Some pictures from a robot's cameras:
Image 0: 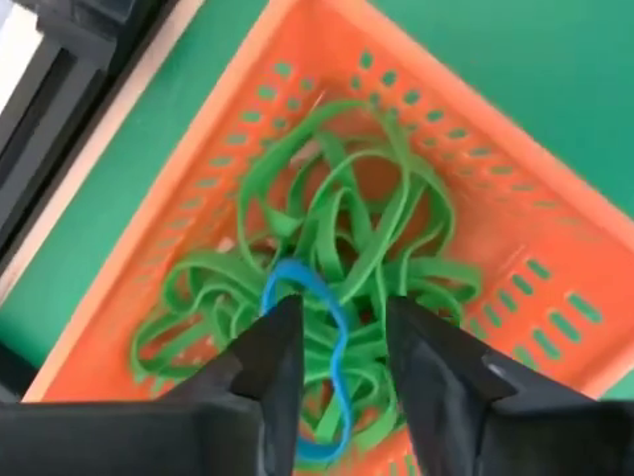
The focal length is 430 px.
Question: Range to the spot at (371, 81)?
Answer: about 10.8 centimeters

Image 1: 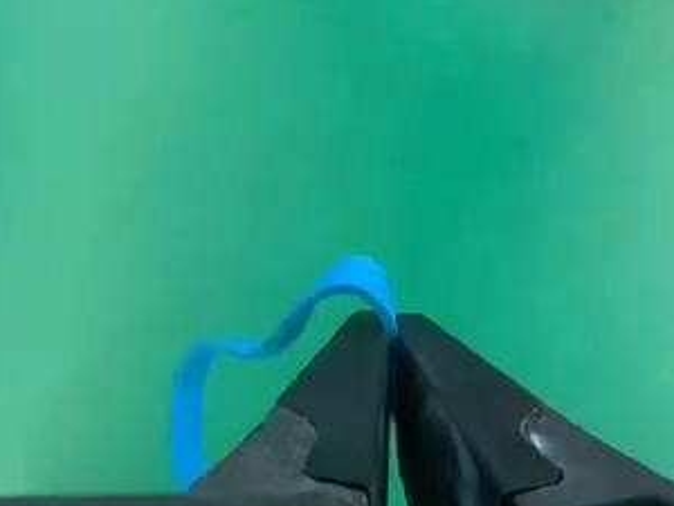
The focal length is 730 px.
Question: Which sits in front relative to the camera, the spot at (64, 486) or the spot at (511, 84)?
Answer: the spot at (64, 486)

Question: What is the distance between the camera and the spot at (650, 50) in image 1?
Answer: about 37.2 centimeters

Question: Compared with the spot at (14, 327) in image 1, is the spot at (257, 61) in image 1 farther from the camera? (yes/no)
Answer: yes

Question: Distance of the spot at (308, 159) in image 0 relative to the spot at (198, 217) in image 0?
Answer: about 3.8 centimeters

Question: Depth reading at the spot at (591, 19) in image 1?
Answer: about 36.7 centimeters

